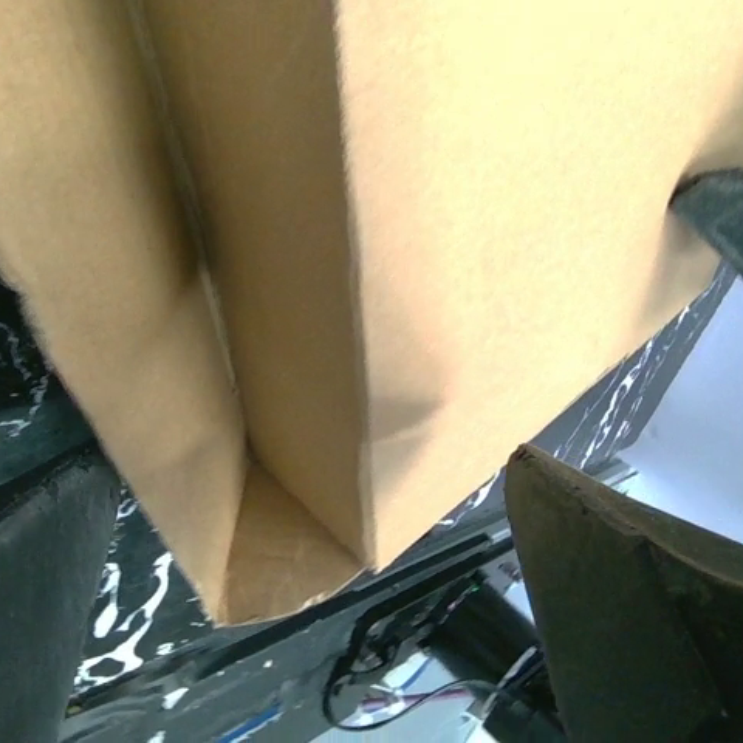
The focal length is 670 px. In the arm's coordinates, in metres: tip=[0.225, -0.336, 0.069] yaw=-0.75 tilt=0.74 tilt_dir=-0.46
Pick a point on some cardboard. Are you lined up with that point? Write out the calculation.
Cardboard: at (311, 202)
Spot straight below the gripper: (219, 381)
Error right in the picture ~ -0.003 m
Error up in the picture ~ 0.062 m
Picture right, in the arm's axes = (cos(yaw), sin(yaw)) = (cos(-0.75), sin(-0.75)) = (0.732, -0.682)
Picture up, in the arm's axes = (-sin(yaw), cos(yaw)) = (0.682, 0.732)
Move = error right * picture right + error up * picture up = -0.003 * (0.732, -0.682) + 0.062 * (0.682, 0.732) = (0.040, 0.047) m
Goal = tip + move = (0.225, -0.336) + (0.040, 0.047) = (0.265, -0.289) m
Distance to move = sqrt(0.040**2 + 0.047**2) = 0.062 m
Lined up (within 0.02 m)? 0.062 >= 0.02, so no
